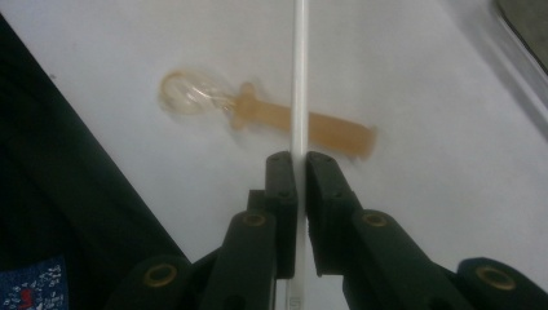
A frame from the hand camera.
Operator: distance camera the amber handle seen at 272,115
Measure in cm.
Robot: It's roughly 15.5cm from the lens.
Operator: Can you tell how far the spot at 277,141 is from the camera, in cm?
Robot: Around 16.8cm.
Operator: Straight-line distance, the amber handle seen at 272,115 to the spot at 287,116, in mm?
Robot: Around 9mm, point to point.
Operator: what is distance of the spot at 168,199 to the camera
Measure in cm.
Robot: Its depth is about 16.7cm.
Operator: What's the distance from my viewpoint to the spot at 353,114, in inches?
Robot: Approximately 6.6in.
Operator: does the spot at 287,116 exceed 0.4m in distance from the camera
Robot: No
